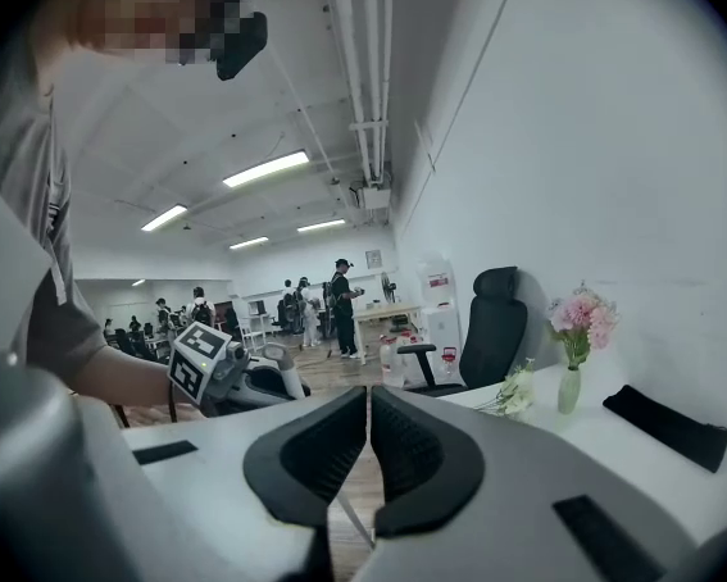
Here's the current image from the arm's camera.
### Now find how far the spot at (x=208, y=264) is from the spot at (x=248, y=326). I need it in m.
About 2.12 metres.

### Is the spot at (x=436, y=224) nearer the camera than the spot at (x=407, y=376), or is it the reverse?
The spot at (x=436, y=224).

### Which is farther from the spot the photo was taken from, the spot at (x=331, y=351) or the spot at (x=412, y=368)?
The spot at (x=331, y=351).

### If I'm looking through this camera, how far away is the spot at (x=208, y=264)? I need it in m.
About 4.67 metres.

